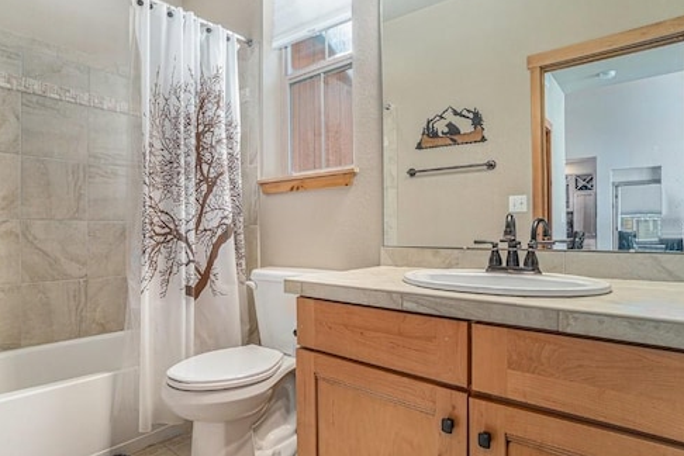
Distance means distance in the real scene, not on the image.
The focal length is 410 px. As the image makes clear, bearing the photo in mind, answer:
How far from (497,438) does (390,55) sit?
4.82ft

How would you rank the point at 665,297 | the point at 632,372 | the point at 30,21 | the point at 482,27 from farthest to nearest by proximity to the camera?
the point at 30,21, the point at 482,27, the point at 665,297, the point at 632,372

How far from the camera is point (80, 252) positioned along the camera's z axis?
2.05 meters

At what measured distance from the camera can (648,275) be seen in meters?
1.28

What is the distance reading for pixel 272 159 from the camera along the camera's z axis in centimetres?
226

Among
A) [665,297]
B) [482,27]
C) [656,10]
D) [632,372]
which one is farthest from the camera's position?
[482,27]

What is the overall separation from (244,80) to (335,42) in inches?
22.3

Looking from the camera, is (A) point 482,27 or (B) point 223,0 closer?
(A) point 482,27

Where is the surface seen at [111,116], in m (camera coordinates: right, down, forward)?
(-1.31, -0.63, 2.20)

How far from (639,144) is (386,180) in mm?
834

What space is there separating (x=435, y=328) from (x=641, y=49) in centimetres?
105

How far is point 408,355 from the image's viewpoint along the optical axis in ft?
3.40

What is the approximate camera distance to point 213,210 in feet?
6.16

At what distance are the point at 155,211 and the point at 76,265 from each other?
77 cm

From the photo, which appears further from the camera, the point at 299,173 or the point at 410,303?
the point at 299,173

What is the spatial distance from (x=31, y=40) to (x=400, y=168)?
6.26 feet

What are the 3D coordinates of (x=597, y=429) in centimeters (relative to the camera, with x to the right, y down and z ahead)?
(48, 38, 81)

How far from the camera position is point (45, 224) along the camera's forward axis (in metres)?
1.92

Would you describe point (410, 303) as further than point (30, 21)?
No

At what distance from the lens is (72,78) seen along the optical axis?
2035 mm

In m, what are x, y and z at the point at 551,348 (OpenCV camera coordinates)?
(0.41, 0.24, 0.86)

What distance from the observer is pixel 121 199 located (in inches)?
87.5

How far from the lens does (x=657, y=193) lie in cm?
129
